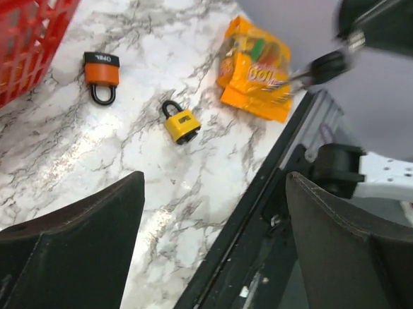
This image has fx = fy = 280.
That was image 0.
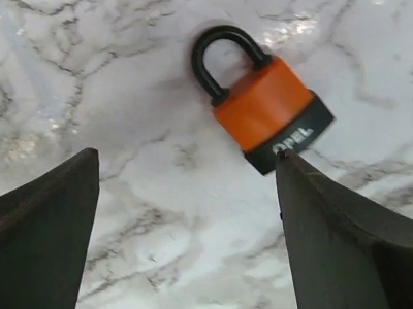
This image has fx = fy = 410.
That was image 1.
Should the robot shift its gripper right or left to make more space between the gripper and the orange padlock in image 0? Right.
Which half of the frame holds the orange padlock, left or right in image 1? Right.
